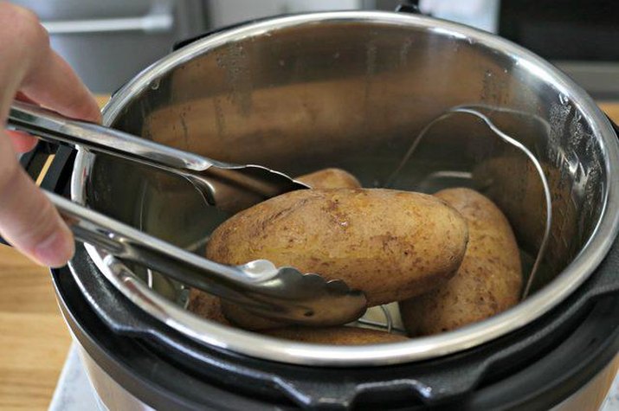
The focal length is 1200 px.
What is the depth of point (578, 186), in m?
0.556
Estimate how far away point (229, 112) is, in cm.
62.7
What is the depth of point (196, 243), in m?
0.643
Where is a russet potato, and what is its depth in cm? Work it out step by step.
Pixel: (351, 238)
Edges: (214, 233), (466, 246)
Size in the image = sqrt((466 - 214)**2 + (246 - 233)**2) = 252 px
Actual size ~ 11.0 cm
Distance = focal length * actual size / size in the image = 1200 * 11.0 / 252 = 52.4 cm
